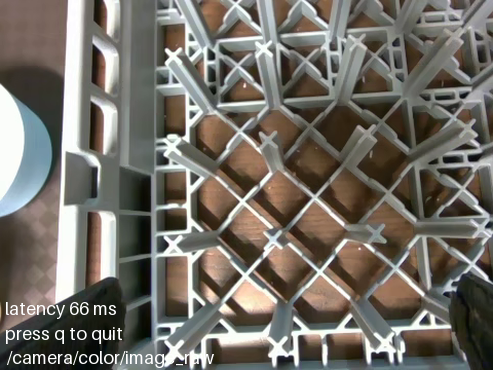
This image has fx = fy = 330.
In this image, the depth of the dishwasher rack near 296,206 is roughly 258 mm.
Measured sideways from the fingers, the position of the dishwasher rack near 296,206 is 10 mm to the right.
